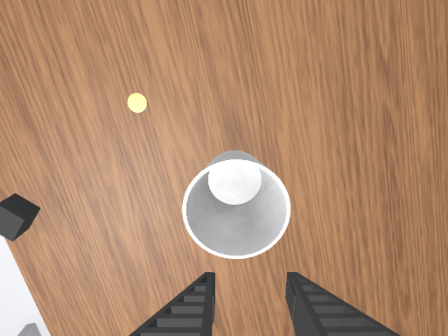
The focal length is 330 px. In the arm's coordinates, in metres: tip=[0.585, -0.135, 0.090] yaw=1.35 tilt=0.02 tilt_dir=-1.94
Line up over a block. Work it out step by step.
Block: at (16, 216)
Where the gripper would land: (239, 170)
Offset right in the picture ~ -0.223 m
Offset up in the picture ~ -0.040 m
Picture right, in the arm's axes = (cos(yaw), sin(yaw)) = (cos(1.35), sin(1.35)) = (0.219, 0.976)
Picture up, in the arm's axes = (-sin(yaw), cos(yaw)) = (-0.976, 0.219)
Move = offset right * picture right + offset up * picture up = -0.223 * (0.219, 0.976) + (-0.040) * (-0.976, 0.219) = (-0.010, -0.226) m
Target = tip + move = (0.585, -0.135) + (-0.010, -0.226) = (0.575, -0.361) m
Length of the move = sqrt((-0.010)**2 + (-0.226)**2) = 0.226 m
Already lined up (within 0.02 m)? 0.226 >= 0.02, so no
